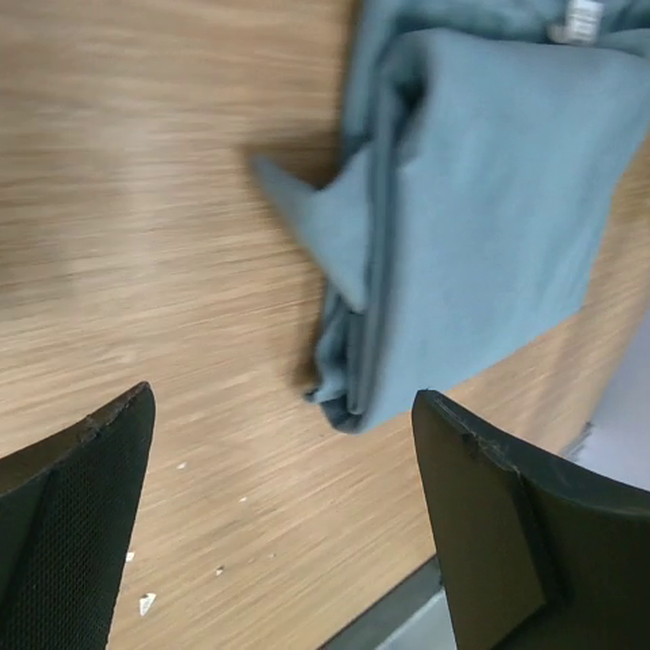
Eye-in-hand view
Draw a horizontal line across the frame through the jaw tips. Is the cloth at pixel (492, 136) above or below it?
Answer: above
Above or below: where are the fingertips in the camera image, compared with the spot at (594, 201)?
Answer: below
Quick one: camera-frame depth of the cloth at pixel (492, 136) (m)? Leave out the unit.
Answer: 0.215
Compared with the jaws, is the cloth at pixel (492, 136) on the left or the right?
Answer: right
